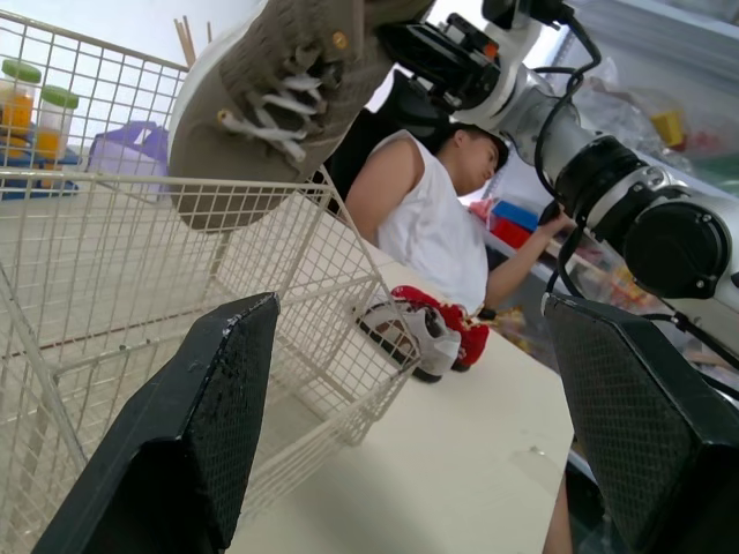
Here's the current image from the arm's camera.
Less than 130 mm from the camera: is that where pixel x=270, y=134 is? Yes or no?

no

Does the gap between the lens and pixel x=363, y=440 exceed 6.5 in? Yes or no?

yes

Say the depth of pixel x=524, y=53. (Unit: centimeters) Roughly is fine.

34

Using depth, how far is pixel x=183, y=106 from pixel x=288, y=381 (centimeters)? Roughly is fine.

26

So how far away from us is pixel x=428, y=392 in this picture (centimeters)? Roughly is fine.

53

